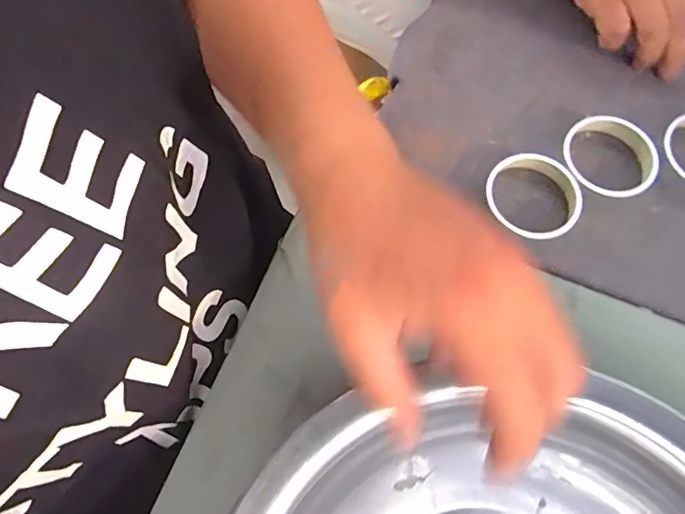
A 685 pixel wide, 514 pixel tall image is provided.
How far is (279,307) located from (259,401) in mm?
65

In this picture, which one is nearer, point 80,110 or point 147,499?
point 80,110

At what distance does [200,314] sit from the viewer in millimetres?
338

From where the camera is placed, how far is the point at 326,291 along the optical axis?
0.699 feet

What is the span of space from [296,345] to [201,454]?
0.095 m

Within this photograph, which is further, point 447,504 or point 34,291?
point 447,504

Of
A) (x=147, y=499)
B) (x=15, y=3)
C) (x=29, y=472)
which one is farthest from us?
(x=147, y=499)

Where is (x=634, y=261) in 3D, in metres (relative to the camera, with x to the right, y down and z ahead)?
(0.205, 0.003, 0.359)

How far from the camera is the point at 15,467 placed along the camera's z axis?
0.697 ft

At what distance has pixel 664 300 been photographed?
349mm

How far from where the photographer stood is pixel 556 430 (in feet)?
0.877

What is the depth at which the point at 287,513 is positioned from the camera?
260mm

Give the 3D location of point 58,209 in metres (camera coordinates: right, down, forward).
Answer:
(-0.112, -0.019, 0.186)

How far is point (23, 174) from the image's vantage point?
0.171 m

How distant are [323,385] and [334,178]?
162 mm

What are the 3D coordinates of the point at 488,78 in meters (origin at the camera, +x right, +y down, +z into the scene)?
(0.118, -0.146, 0.408)

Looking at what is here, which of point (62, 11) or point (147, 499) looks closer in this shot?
point (62, 11)

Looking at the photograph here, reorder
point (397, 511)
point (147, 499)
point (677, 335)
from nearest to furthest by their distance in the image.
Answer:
point (397, 511)
point (677, 335)
point (147, 499)

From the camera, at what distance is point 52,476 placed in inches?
9.75

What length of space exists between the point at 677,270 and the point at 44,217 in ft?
1.274

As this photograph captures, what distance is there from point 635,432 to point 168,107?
309 mm

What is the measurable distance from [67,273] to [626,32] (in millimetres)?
403

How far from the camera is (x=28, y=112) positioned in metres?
0.171
